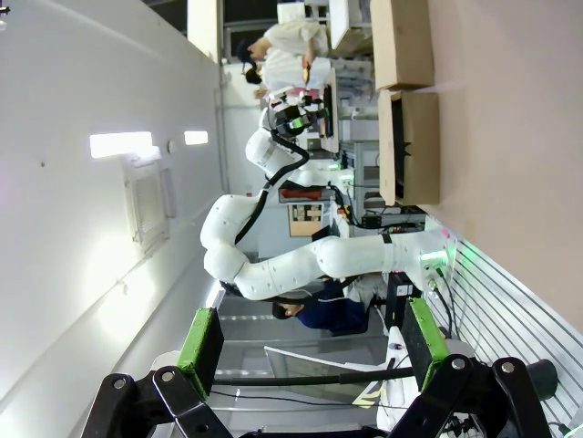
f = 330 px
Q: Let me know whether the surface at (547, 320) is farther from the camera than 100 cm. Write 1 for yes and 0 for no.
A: 0
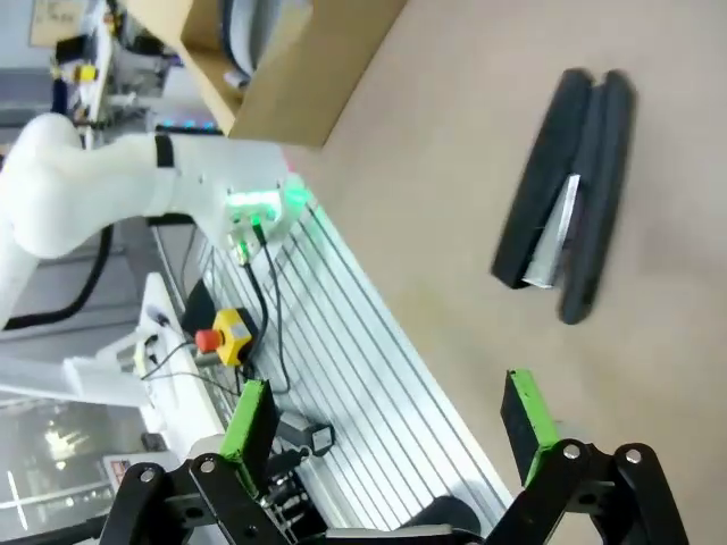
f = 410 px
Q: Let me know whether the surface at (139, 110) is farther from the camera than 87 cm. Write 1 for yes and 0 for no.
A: 1
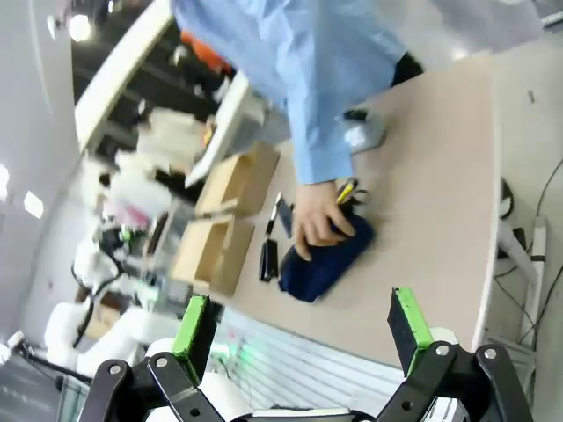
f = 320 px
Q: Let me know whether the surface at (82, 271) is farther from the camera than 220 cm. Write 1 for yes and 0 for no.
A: 0
